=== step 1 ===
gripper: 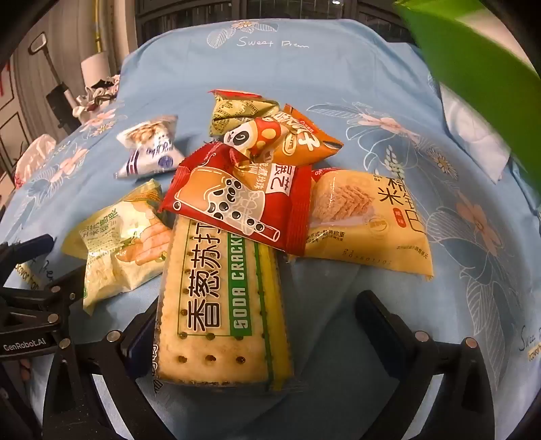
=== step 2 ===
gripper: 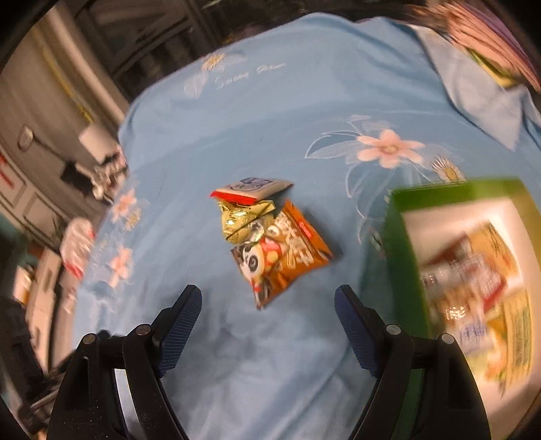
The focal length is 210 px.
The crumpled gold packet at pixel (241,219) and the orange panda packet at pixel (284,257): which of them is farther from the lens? It's the crumpled gold packet.
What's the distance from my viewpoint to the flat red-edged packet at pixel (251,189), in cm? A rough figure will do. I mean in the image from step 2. It's about 25cm away.
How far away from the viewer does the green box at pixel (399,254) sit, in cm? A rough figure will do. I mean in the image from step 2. The depth is 14cm.
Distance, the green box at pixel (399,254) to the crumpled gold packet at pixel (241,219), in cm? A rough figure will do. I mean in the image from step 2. Looks like 16cm.
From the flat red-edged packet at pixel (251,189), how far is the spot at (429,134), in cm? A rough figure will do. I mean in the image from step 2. Straight line: 31cm.
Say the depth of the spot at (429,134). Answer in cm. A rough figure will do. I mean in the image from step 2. It's roughly 25cm from the lens.
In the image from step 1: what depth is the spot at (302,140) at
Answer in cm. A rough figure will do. 14cm or so.
